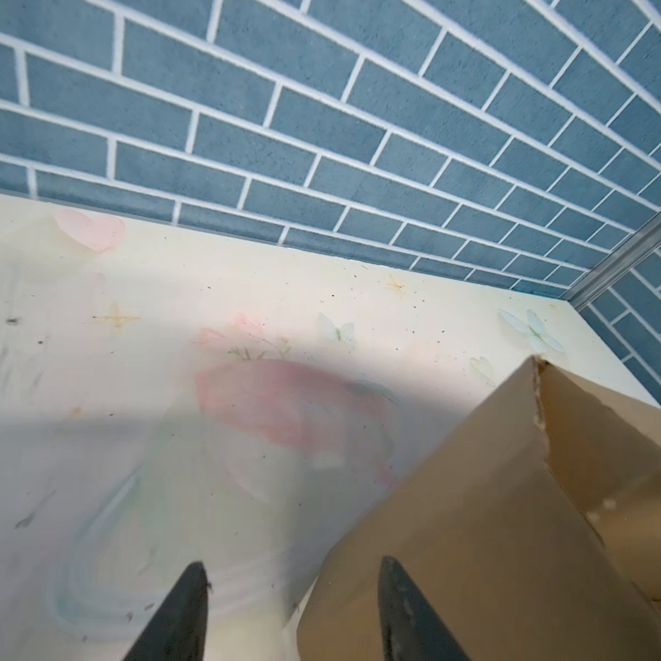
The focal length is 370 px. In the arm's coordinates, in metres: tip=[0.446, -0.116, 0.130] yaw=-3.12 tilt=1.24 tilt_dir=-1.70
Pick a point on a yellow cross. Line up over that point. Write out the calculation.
Yellow cross: pixel (114, 315)
Going straight down, the gripper lands at: (181, 649)
Offset right in the image: about -0.084 m
Offset up in the image: about 0.182 m
Image right, in the arm's axes = (cos(yaw), sin(yaw)) = (cos(-3.12), sin(-3.12)) = (-1.000, -0.022)
Image up, in the arm's axes = (-sin(yaw), cos(yaw)) = (0.022, -1.000)
Move = offset right * image right + offset up * image up = -0.084 * (-1.000, -0.022) + 0.182 * (0.022, -1.000) = (0.088, -0.180) m
Goal = tip + move = (0.446, -0.116) + (0.088, -0.180) = (0.534, -0.296) m
Distance to move = sqrt(0.088^2 + (-0.180)^2) = 0.200 m
Lined up before moving (within 0.02 m)? 0.200 >= 0.02, so no
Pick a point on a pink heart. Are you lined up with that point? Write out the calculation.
Pink heart: pixel (96, 230)
Going straight down, the gripper lands at: (181, 649)
Offset right in the image: about -0.122 m
Offset up in the image: about 0.264 m
Image right, in the arm's axes = (cos(yaw), sin(yaw)) = (cos(-3.12), sin(-3.12)) = (-1.000, -0.022)
Image up, in the arm's axes = (-sin(yaw), cos(yaw)) = (0.022, -1.000)
Move = offset right * image right + offset up * image up = -0.122 * (-1.000, -0.022) + 0.264 * (0.022, -1.000) = (0.128, -0.261) m
Goal = tip + move = (0.446, -0.116) + (0.128, -0.261) = (0.574, -0.377) m
Distance to move = sqrt(0.128^2 + (-0.261)^2) = 0.291 m
Lined up (within 0.02 m)? 0.291 >= 0.02, so no
